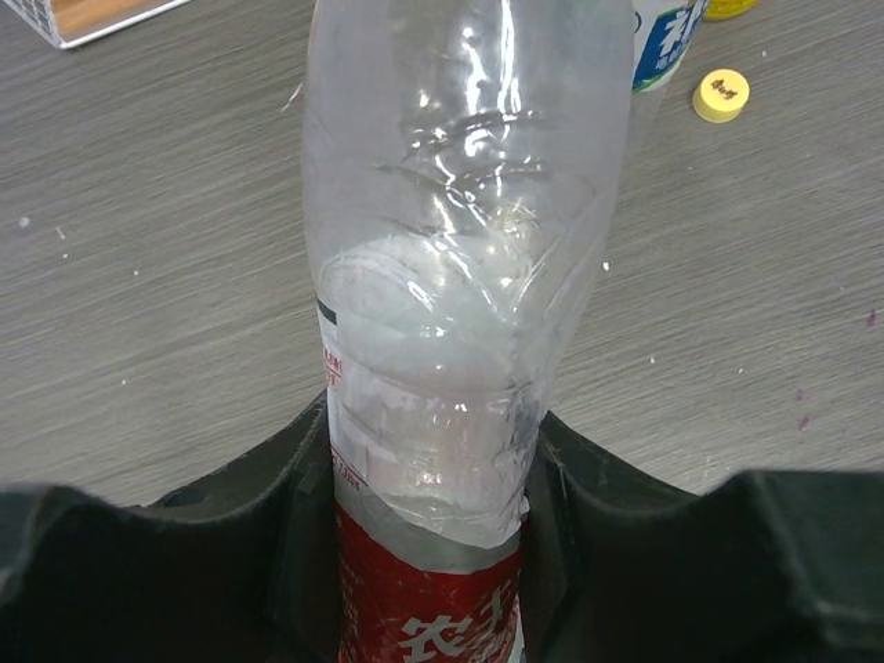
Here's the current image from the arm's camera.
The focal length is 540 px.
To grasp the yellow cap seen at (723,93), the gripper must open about 33 millimetres.
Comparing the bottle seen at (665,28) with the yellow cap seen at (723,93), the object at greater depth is the yellow cap.
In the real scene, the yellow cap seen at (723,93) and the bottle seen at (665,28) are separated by 137 millimetres, point to point.
